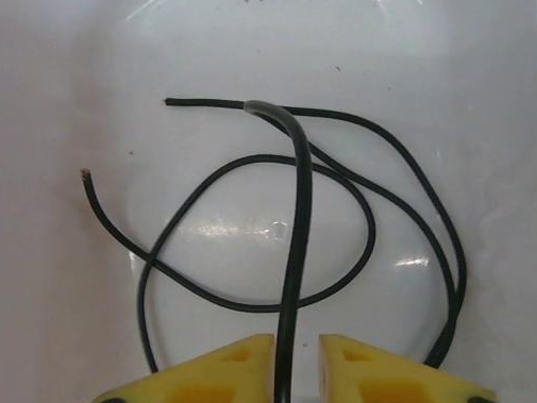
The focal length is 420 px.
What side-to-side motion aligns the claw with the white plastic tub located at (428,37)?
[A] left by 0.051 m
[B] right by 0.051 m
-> B
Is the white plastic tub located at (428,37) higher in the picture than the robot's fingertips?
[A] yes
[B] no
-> A
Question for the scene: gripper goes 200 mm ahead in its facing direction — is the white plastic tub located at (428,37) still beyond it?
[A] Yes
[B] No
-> B
